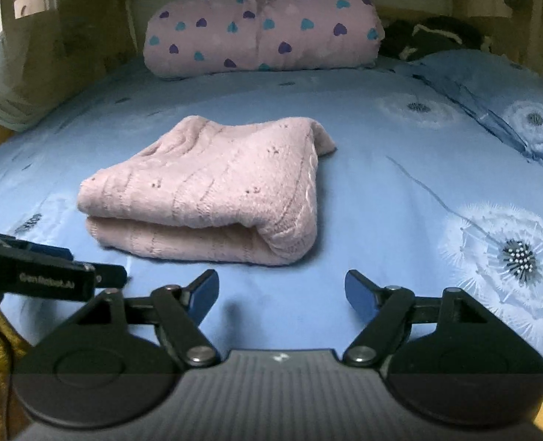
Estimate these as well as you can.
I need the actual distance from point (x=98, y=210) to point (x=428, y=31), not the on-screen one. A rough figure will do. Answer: 132 centimetres
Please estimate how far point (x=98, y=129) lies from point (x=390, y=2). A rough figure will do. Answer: 142 centimetres
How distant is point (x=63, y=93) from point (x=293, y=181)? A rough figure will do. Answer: 140 centimetres
